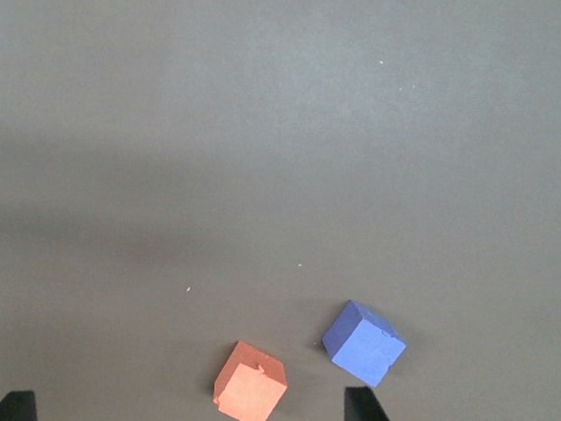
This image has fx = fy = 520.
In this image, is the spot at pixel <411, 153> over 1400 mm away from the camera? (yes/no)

No

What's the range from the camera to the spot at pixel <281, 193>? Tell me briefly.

About 585 mm from the camera.

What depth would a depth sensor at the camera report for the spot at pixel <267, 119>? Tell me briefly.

568 mm or so.

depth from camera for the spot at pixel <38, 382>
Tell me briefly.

Looks like 605 mm.

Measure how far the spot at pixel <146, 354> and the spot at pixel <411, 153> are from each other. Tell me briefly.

About 382 mm.

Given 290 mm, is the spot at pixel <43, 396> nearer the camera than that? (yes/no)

No

